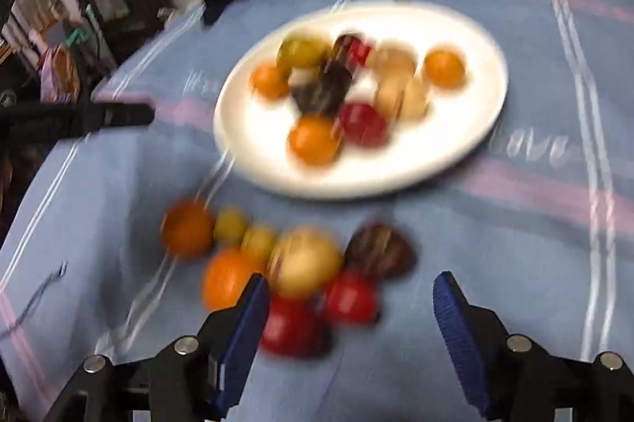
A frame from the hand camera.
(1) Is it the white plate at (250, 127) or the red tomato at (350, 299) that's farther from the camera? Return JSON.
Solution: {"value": "white plate"}
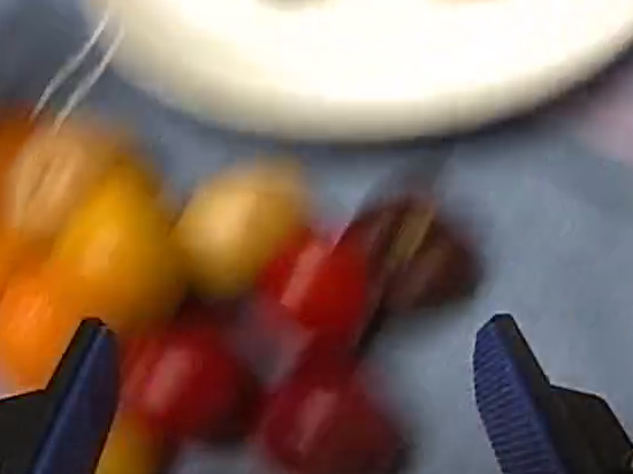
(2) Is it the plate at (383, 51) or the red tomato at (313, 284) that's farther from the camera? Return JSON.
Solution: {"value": "plate"}
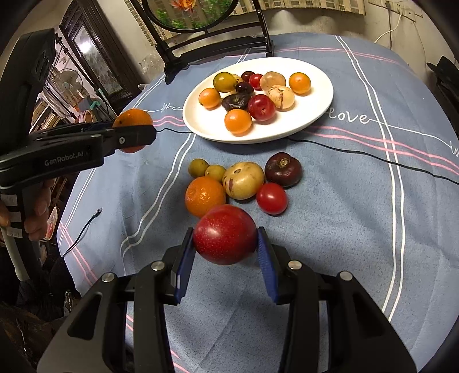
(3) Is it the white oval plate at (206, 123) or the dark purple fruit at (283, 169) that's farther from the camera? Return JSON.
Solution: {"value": "white oval plate"}
